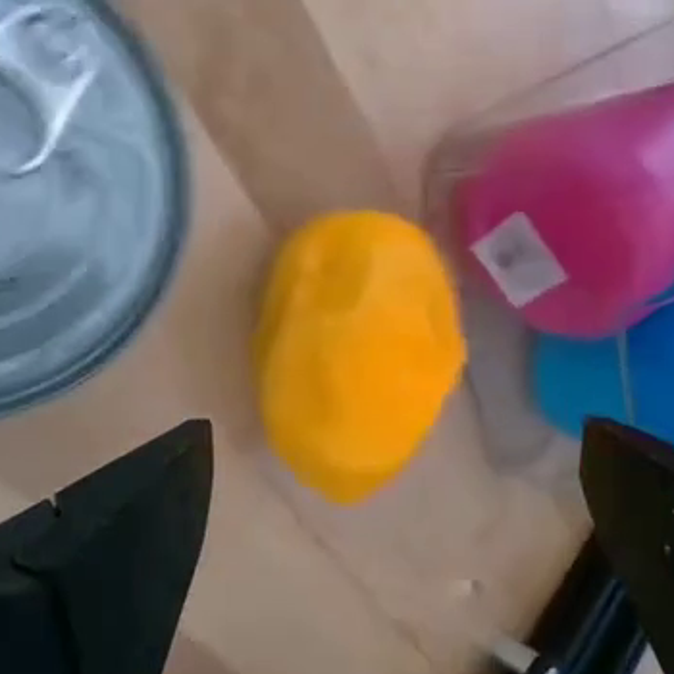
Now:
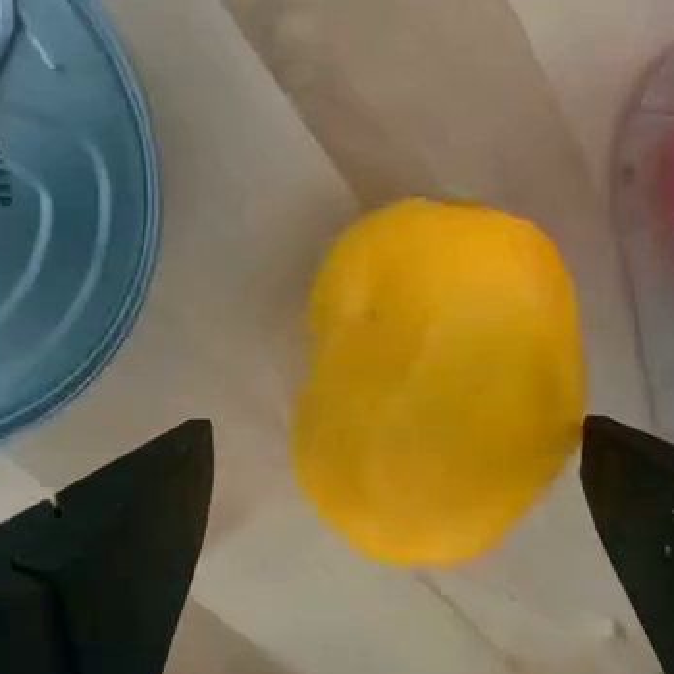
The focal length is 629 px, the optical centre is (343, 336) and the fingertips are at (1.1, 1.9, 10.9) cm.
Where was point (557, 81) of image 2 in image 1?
[386, 149]
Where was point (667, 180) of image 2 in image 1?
[458, 215]
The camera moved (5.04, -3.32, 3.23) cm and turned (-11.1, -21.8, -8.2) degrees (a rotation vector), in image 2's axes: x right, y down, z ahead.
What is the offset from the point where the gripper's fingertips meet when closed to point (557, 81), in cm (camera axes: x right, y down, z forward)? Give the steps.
Match in image 1: (386, 149)
Lens distortion: small
Without the rotation = (386, 149) rotated by (11.1, 21.8, 8.2) degrees = (706, 2)
Disparity in x = 706 − 557 = 149 px
Pixels from centre = 706 − 343 = 363 px
Depth = (focal length × move right − pixels from centre × move ahead) / disparity = (629 × 5.04 − 363 × 3.23) / 149 = (3170.16 − 1172.49) / 149 = 1997.67 / 149 = 13.4 cm
Right of the camera = (x − centre x) × depth / focal length = (557 − 343) × 13.4 / 629 = 4.6 cm
Down from the camera = (y − centre y) × depth / focal length = (81 − 336) × 13.4 / 629 = -5.4 cm
Offset = (right, down, depth) − fingertips = (4.6, -5.4, 13.4) − (1.1, 1.9, 10.9) = (3.5, -7.3, 2.5) cm
Between the fingers? no
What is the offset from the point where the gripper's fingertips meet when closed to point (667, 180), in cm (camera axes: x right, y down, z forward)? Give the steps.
Match in image 1: (458, 215)
Lens distortion: small
Without the rotation = (458, 215) rotated by (11.1, 21.8, 8.2) degrees = (788, 89)
Disparity in x = 788 − 667 = 121 px
Pixels from centre = 788 − 343 = 445 px
Depth = (focal length × move right − pixels from centre × move ahead) / disparity = (629 × 5.04 − 445 × 3.23) / 121 = (3170.16 − 1437.35) / 121 = 1732.81 / 121 = 14.3 cm
Right of the camera = (x − centre x) × depth / focal length = (667 − 343) × 14.3 / 629 = 7.4 cm
Down from the camera = (y − centre y) × depth / focal length = (180 − 336) × 14.3 / 629 = -3.5 cm
Offset = (right, down, depth) − fingertips = (7.4, -3.5, 14.3) − (1.1, 1.9, 10.9) = (6.3, -5.4, 3.4) cm
Between the fingers? no
